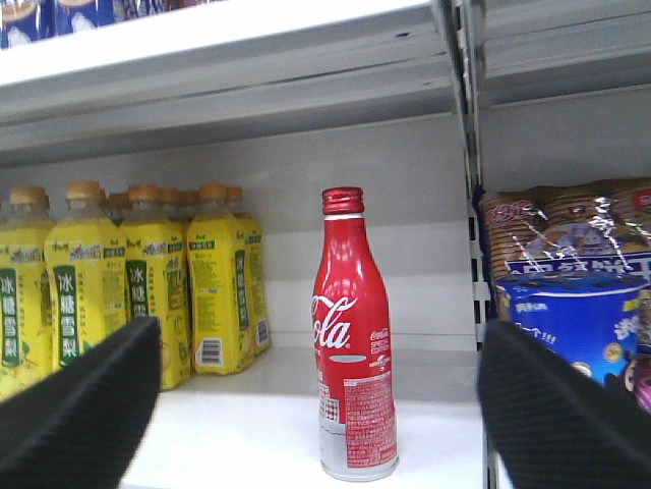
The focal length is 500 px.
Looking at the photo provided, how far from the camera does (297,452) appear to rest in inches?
14.93

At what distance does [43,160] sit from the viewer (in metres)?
0.747

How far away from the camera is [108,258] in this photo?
47.8cm

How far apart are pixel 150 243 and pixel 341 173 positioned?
253 mm

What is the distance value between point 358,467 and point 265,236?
1.260 feet

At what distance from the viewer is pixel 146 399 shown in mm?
106

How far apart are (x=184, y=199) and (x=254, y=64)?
0.306 metres

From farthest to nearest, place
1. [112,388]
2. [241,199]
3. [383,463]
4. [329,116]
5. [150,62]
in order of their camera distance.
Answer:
1. [241,199]
2. [329,116]
3. [383,463]
4. [150,62]
5. [112,388]

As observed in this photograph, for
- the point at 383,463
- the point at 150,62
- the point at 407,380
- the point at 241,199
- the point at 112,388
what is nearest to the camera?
the point at 112,388

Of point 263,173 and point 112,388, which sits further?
point 263,173

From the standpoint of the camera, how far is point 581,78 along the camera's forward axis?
0.482 metres

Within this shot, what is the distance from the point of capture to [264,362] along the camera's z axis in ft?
1.989

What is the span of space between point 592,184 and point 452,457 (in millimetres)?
318

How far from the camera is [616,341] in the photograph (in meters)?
0.343

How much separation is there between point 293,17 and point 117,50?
114 mm

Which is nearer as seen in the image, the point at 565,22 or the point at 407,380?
the point at 565,22

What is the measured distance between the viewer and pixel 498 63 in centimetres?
41.2

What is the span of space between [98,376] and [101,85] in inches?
12.37

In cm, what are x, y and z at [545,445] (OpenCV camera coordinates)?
(3.9, 3.8, 9.0)

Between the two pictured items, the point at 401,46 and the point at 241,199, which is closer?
the point at 401,46

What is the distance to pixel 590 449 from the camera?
0.248 feet

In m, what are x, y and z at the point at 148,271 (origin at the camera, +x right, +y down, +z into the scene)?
(-0.187, 0.041, 0.515)

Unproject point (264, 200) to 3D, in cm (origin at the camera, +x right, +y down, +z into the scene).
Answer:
(-8.6, -4.3, 67.4)
